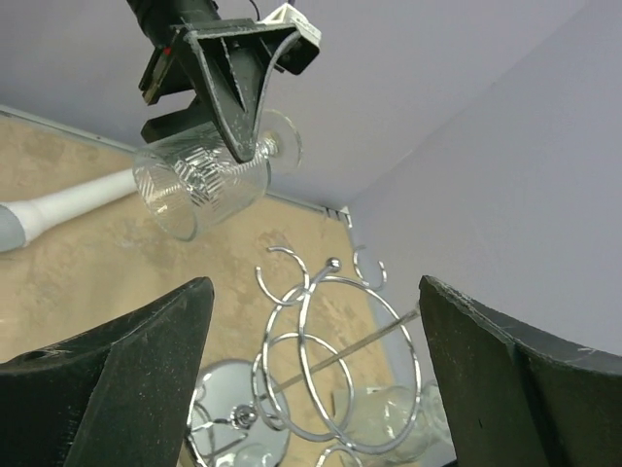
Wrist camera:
Check: point (478, 243) nearer than 0.3m to camera? Return a boolean.
Answer: False
So how much further back is point (259, 97) than point (188, 391), then in m?
Answer: Estimated 0.148m.
Need depth of point (51, 300) from the camera. Use m.
Answer: The camera is 0.400m from point (51, 300).
